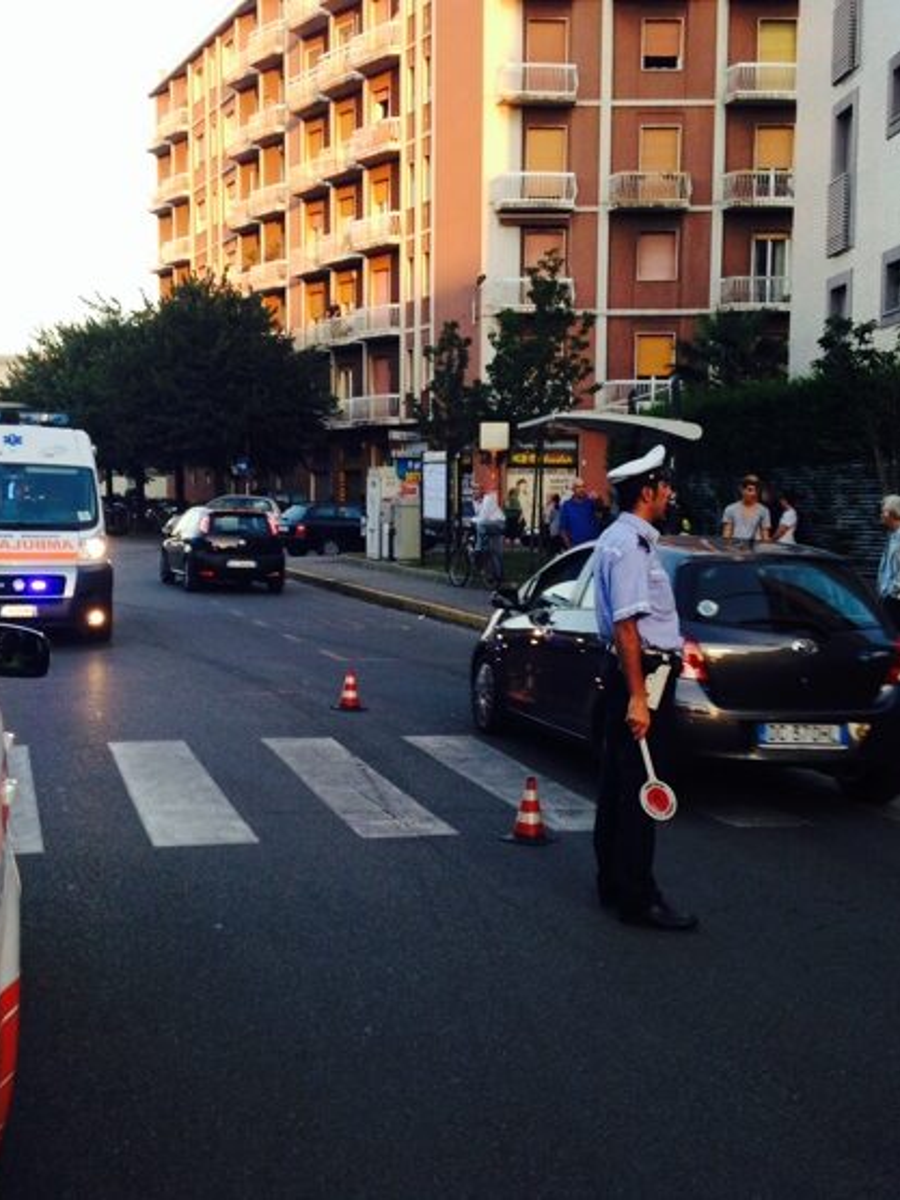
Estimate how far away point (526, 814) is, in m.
8.047
